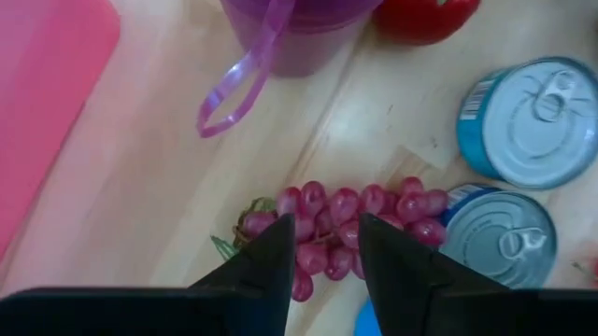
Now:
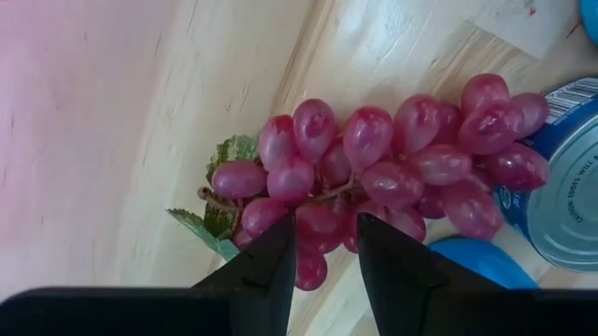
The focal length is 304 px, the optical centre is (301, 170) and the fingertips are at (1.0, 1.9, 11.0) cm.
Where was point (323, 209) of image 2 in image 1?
[314, 248]
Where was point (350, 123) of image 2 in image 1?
[335, 196]
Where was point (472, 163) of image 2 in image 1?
[403, 227]
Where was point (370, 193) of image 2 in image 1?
[344, 240]
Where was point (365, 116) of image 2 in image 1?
[344, 193]
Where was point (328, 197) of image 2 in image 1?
[318, 242]
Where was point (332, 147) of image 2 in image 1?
[323, 209]
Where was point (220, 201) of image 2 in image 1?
[245, 235]
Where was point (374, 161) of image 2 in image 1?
[346, 220]
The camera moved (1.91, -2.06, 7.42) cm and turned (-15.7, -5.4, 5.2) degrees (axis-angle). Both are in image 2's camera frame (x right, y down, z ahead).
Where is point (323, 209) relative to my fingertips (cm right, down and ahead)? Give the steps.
In image 1: (314, 248)
Lens distortion: small
With the camera's turn undone = (314, 248) rotated by (15.7, 5.4, -5.2) degrees = (345, 161)
Shift in y = 161 - 209 = -48 px
Pixels from centre = 161 - 170 = -9 px
Depth = (focal length × move down - pixels from centre × move ahead) / shift = (304 × (-2.06) - (-9) × 7.42) / (-48) = (-626.24 - (-66.78)) / (-48) = -559.46 / (-48) = 11.7 cm
Right of the camera = (x - centre x) × depth / focal length = (323 - 301) × 11.7 / 304 = 0.8 cm
Down from the camera = (y - centre y) × depth / focal length = (209 - 170) × 11.7 / 304 = 1.5 cm
From the fingertips = (right, down, depth) - fingertips = (0.8, 1.5, 11.7) - (1.0, 1.9, 11.0) = (-0.2, -0.4, 0.7) cm
Between the fingers? maybe
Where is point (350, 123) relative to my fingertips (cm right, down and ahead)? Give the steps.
In image 1: (335, 196)
Lens distortion: small
With the camera's turn undone = (335, 196) rotated by (15.7, 5.4, -5.2) degrees = (364, 107)
Shift in y = 107 - 123 = -16 px
Pixels from centre = 107 - 170 = -63 px
Depth = (focal length × move down - pixels from centre × move ahead) / shift = (304 × (-2.06) - (-63) × 7.42) / (-16) = (-626.24 - (-467.46)) / (-16) = -158.78 / (-16) = 9.9 cm
Right of the camera = (x - centre x) × depth / focal length = (350 - 301) × 9.9 / 304 = 1.6 cm
Down from the camera = (y - centre y) × depth / focal length = (123 - 170) × 9.9 / 304 = -1.5 cm
From the fingertips = (right, down, depth) - fingertips = (1.6, -1.5, 9.9) - (1.0, 1.9, 11.0) = (0.6, -3.4, -1.1) cm
Between the fingers? no
